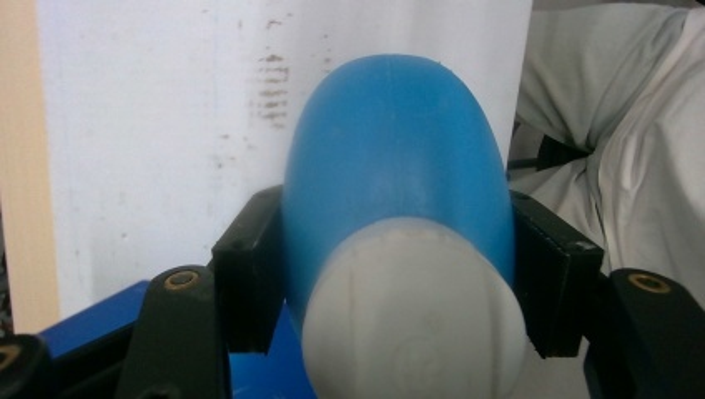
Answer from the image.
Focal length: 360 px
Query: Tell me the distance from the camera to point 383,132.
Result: The range from the camera to point 383,132 is 8.1 cm.
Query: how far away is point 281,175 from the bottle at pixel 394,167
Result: In the real scene, the bottle at pixel 394,167 and point 281,175 are separated by 31.5 cm, point to point.
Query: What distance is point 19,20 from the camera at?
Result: Judging by eye, point 19,20 is 39.9 cm from the camera.
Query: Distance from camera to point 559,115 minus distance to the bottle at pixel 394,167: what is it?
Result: With the bottle at pixel 394,167 set to zero depth, point 559,115 sits at 39.6 cm.
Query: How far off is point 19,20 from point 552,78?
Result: The 3D distance between point 552,78 and point 19,20 comes to 62.3 cm.
